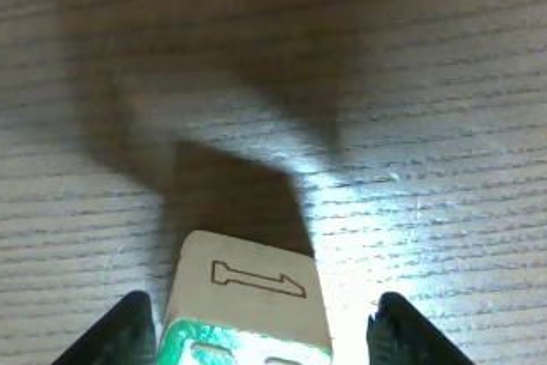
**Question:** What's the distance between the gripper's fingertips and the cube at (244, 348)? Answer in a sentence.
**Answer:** The gap between the jaw tips and the cube at (244, 348) is about 0.5 centimetres.

